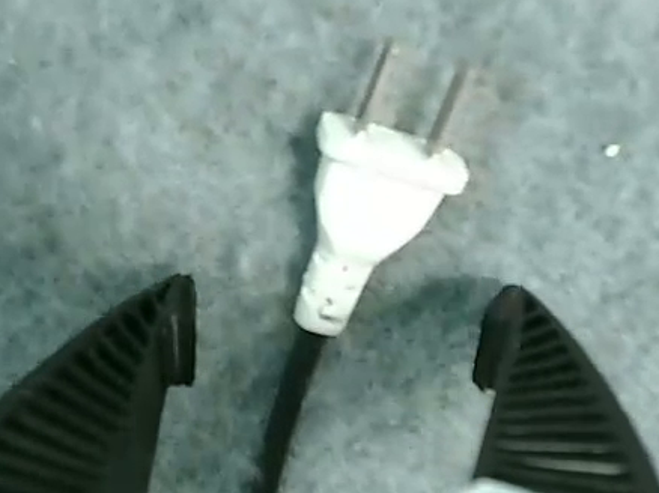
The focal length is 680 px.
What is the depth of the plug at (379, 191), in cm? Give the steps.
Actual size ~ 2.1 cm
Edges: (315, 183), (442, 200)
Size in pixels = sqrt((442 - 315)**2 + (200 - 183)**2) = 128 px
Distance = focal length * actual size / size in pixels = 680 * 2.1 / 128 = 11.2 cm
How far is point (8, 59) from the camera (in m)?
0.12
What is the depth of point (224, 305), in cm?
12.7
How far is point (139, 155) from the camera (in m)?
0.12
